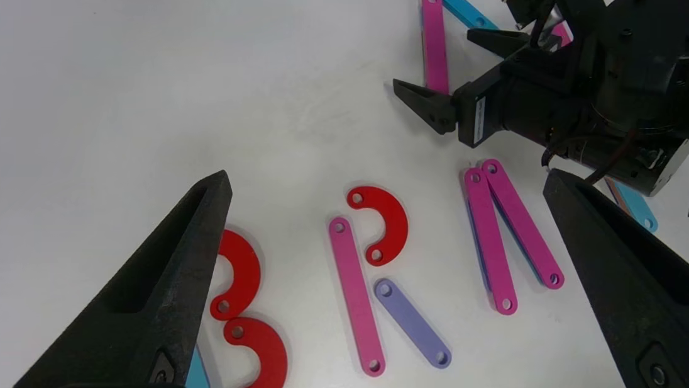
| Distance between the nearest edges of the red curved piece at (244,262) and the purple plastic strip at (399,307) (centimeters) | 9.2 |
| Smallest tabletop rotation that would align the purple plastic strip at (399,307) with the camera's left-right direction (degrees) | 51 |
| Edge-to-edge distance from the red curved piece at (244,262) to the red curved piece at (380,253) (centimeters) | 8.6 |
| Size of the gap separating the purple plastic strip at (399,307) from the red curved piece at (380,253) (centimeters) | 1.2 |
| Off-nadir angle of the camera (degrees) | 16 |
